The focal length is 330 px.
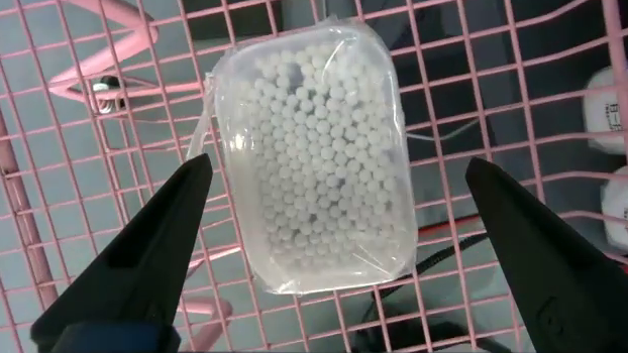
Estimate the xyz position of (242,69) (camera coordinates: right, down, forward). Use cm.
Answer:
(-2.4, -3.7, 11.5)

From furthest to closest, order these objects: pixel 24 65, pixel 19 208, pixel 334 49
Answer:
1. pixel 24 65
2. pixel 19 208
3. pixel 334 49

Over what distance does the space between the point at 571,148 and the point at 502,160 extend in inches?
2.29

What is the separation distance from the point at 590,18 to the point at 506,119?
10.6 centimetres

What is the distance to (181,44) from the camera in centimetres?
79.8

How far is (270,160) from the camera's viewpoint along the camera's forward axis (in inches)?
4.69

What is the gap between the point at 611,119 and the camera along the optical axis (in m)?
0.245

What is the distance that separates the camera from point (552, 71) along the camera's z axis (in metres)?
0.288

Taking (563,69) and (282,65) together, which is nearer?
(282,65)

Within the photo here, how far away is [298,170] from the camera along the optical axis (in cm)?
12.1

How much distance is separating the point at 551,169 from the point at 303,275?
27.7 centimetres

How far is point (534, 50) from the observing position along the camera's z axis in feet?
0.951

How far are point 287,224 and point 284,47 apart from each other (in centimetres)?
6.2

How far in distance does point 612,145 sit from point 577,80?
0.207 feet

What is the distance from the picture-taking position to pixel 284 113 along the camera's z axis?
0.385ft

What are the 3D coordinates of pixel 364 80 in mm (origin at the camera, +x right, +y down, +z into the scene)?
(18, -33, 116)

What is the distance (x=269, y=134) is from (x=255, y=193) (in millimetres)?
22

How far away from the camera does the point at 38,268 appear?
235 millimetres

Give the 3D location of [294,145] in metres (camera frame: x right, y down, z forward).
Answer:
(-0.007, -0.011, 0.119)

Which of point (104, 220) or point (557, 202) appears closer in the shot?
point (557, 202)

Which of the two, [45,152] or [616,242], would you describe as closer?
[616,242]

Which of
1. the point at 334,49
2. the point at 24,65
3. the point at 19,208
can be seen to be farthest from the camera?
the point at 24,65

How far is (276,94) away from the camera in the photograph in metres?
0.116
